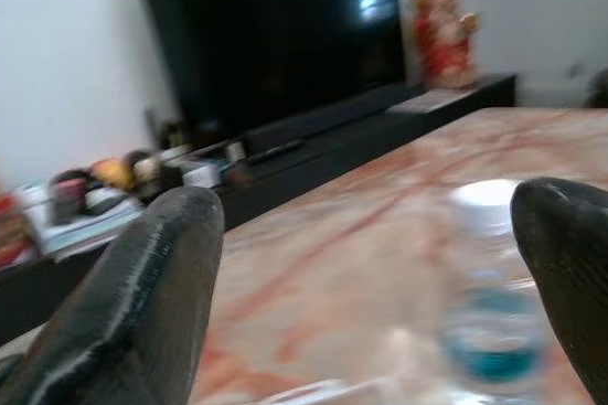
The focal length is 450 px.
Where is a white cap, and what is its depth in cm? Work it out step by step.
Position in the image: (481, 202)
Edges: (483, 181), (488, 236)
Apparent size = sqrt((488 - 483)^2 + (236 - 181)^2) = 55 px
Actual size ≈ 2.4 cm
Depth = focal length * actual size / apparent size = 450 * 2.4 / 55 = 19.6 cm
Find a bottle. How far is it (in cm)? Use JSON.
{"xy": [493, 337], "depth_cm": 20.6}
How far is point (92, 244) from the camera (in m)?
1.044
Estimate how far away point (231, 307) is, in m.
0.401
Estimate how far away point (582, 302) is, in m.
0.077
